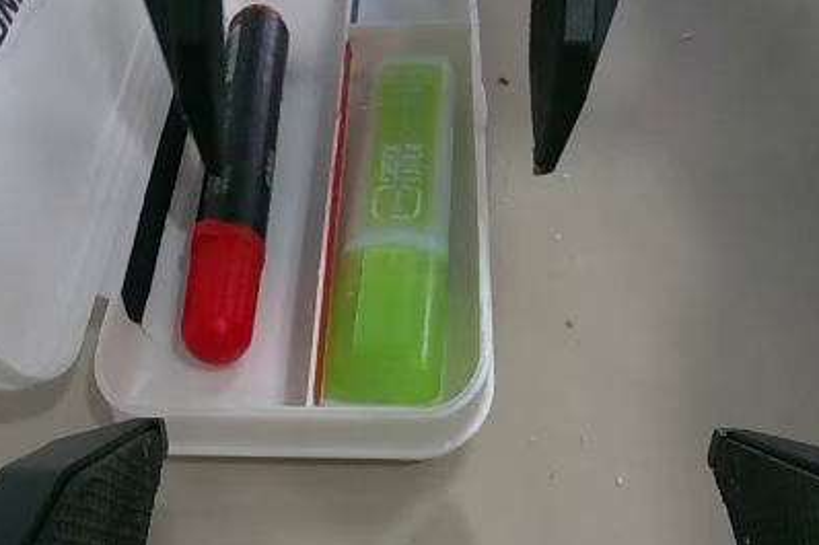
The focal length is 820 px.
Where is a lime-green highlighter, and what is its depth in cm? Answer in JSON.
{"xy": [385, 354], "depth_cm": 17.6}
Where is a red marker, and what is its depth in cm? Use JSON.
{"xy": [221, 307], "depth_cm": 18.7}
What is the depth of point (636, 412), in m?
0.18
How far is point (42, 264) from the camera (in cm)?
17.5
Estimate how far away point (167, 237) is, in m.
0.21
